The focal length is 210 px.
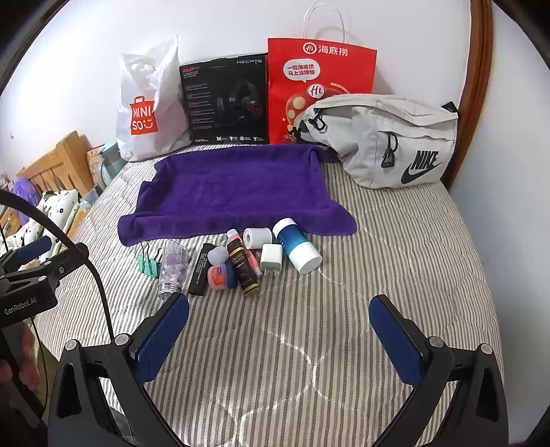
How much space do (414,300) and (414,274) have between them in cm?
4.4

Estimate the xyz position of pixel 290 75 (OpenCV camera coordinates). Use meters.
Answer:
(0.022, -0.325, 0.345)

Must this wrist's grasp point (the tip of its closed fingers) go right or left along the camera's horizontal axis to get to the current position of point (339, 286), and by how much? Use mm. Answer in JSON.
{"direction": "right", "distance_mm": 78}

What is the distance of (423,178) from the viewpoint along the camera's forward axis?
380 millimetres

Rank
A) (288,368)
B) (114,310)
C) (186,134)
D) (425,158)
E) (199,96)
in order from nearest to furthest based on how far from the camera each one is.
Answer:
1. (288,368)
2. (114,310)
3. (425,158)
4. (199,96)
5. (186,134)

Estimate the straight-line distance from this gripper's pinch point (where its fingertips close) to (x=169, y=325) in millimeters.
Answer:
70

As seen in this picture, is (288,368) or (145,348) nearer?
(145,348)

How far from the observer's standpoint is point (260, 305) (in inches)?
9.82

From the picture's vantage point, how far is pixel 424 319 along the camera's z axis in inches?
8.89

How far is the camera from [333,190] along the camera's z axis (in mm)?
388

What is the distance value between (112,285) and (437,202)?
0.655 m

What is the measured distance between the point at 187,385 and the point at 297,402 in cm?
12.5

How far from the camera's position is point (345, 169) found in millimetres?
404

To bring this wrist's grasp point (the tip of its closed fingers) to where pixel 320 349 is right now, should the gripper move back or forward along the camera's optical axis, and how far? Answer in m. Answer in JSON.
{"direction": "forward", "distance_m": 0.084}

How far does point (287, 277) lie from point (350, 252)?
100 millimetres

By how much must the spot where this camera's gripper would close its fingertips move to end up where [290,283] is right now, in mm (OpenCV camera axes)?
(14, 27, 141)

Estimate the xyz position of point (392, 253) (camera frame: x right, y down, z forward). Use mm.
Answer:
(174, 31, 295)

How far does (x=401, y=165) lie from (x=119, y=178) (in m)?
0.682

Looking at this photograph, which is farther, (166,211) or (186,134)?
(186,134)

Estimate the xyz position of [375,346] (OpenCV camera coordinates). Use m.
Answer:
(0.116, 0.135, 0.211)

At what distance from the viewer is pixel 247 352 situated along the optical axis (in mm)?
211

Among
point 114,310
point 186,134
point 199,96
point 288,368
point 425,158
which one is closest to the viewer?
point 288,368

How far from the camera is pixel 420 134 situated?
322 mm

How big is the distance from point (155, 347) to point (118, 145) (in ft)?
2.126

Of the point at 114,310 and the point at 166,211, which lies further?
the point at 166,211

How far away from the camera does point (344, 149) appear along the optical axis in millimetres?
360

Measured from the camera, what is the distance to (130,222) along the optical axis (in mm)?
289
